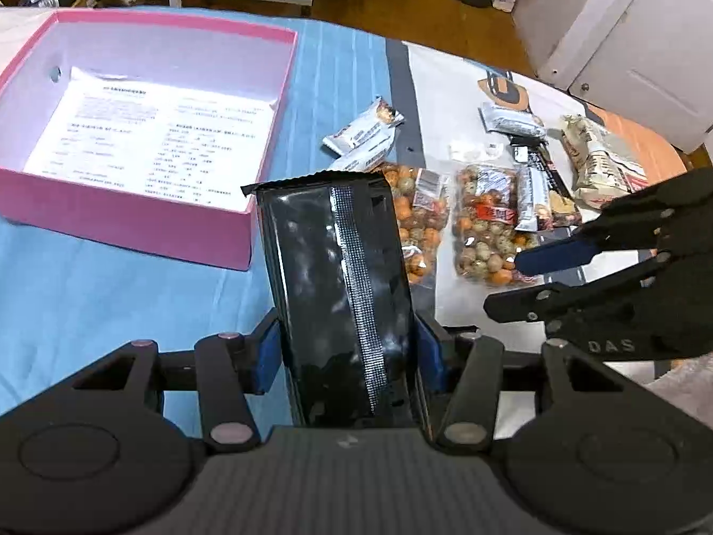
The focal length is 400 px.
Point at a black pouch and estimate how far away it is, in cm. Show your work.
Position in the image: (341, 290)
Edge pixels: (278, 315), (408, 291)
Size in pixels = sqrt((408 - 278)^2 + (315 - 291)^2) = 132 px
Real size ≈ 4.6 cm
Distance from the camera = focal length * real size / size in pixels = 400 * 4.6 / 132 = 13.9 cm
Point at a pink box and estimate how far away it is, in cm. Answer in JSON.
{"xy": [127, 210], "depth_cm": 26.1}
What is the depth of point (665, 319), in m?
0.10
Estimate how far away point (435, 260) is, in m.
0.38
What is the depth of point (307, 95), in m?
0.45
